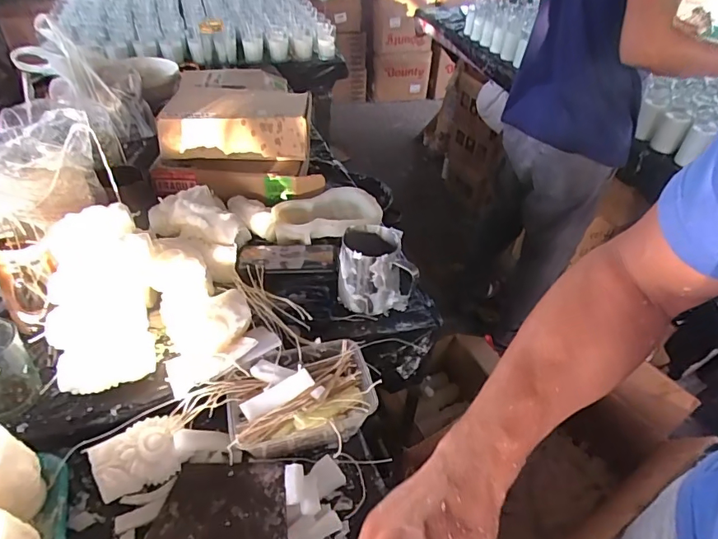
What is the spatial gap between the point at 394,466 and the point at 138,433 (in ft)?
1.986

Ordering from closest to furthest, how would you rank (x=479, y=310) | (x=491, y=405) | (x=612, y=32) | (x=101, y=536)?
(x=491, y=405) < (x=101, y=536) < (x=612, y=32) < (x=479, y=310)

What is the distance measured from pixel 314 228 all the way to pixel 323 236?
0.083ft

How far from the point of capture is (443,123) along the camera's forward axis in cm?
242.2

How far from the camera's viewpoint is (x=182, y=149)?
0.821m

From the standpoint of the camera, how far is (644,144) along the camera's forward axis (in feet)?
4.285

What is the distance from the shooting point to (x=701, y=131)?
3.856ft

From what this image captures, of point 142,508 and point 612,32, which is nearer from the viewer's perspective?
point 142,508

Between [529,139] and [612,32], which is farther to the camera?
[529,139]

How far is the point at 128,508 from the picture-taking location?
1.665ft

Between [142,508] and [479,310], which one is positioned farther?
[479,310]

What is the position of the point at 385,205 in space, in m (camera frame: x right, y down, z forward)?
(0.102, -0.237, 1.742)

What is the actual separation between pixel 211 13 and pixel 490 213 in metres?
1.130

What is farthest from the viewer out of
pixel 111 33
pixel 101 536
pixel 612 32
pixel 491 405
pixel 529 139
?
pixel 111 33

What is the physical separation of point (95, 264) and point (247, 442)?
29.9 cm

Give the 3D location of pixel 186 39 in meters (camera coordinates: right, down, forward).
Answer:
(-0.495, -0.661, 1.372)

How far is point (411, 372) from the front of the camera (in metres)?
0.677

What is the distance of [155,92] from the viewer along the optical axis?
116.0cm

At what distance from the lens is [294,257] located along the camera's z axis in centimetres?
74.7

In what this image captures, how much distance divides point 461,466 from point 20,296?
0.560m

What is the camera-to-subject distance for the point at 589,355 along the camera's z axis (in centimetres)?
36.9

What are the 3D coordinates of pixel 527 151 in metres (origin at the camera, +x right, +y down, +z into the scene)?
(0.436, -0.305, 1.198)

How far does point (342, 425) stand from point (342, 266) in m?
0.214
